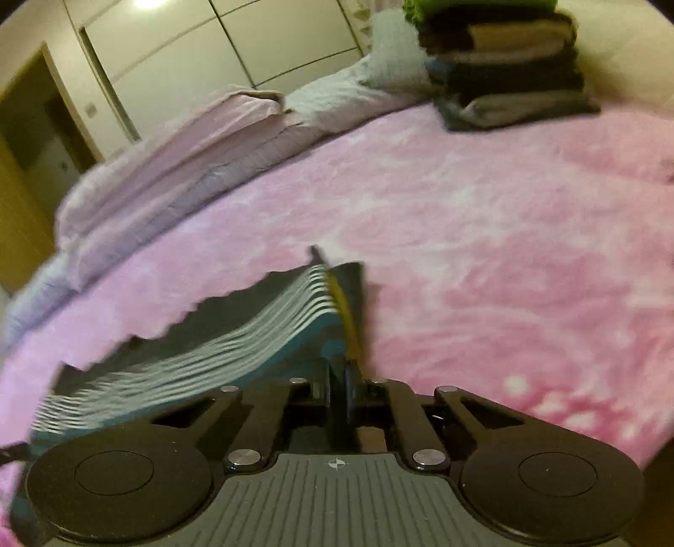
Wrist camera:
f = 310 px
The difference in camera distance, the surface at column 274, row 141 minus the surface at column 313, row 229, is 19.7 centimetres.
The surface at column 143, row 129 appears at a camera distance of 161.7 centimetres.
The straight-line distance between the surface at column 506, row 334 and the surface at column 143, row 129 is 233.4 centimetres.
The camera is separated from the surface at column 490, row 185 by 38.1 centimetres.
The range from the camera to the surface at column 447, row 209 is 38.1 centimetres.
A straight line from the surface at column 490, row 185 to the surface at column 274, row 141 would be 50.2 centimetres long.
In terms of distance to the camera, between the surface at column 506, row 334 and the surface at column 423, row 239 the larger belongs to the surface at column 423, row 239.
